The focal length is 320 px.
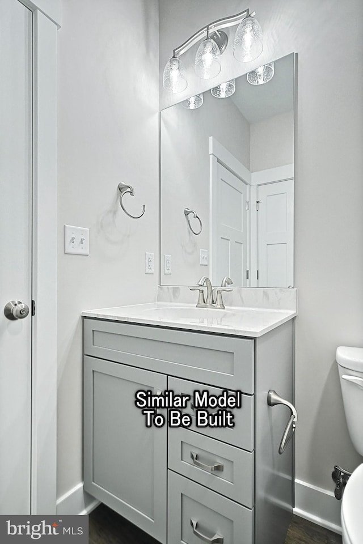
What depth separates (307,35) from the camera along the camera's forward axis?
4.43ft

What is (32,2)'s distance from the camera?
1.09 metres

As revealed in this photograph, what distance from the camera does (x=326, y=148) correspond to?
131 cm

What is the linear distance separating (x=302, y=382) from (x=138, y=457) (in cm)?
73

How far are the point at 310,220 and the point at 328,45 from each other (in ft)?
2.35

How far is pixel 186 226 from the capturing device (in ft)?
5.75

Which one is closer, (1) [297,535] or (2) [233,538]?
(2) [233,538]

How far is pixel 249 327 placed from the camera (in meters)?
0.94

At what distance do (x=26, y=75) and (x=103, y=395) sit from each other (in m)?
1.21

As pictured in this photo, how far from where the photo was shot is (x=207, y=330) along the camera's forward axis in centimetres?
95

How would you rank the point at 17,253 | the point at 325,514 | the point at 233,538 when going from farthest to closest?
the point at 325,514
the point at 17,253
the point at 233,538

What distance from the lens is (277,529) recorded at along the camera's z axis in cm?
108

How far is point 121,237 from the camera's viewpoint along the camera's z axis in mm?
1532

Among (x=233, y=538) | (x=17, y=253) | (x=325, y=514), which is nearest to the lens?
(x=233, y=538)

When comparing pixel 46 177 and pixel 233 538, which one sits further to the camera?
pixel 46 177

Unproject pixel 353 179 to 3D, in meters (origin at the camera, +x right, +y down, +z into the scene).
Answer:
(0.68, -0.36, 1.25)

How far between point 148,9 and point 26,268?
1622 mm

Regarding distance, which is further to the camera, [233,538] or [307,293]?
[307,293]

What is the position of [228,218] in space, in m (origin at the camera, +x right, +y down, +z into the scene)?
(0.24, -0.27, 1.60)

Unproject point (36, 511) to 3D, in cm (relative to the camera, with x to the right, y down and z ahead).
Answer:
(-52, 85, 112)

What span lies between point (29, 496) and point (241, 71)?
79.1 inches

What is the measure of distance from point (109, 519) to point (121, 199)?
1.38m

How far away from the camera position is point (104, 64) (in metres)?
1.44
